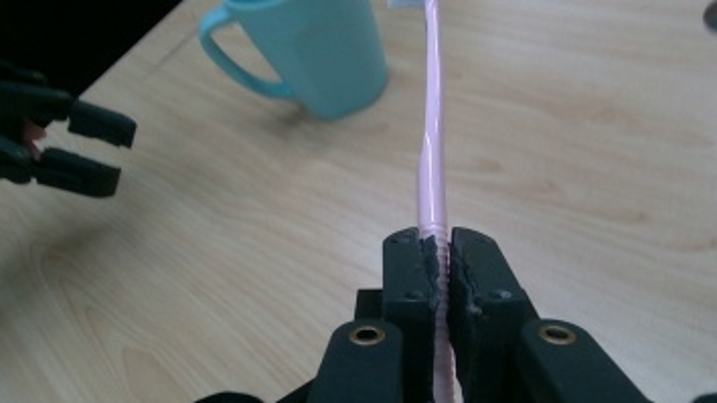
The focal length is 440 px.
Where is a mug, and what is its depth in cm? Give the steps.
Location: (316, 35)
Opposite edges: (213, 59), (383, 59)
Apparent span = 383 - 213 = 170 px
True span ≈ 11.7 cm
Depth = focal length · true span / apparent span = 440 · 11.7 / 170 = 30.3 cm
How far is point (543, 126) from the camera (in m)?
0.272
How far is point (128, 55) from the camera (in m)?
0.493
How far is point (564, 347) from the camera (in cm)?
6.7
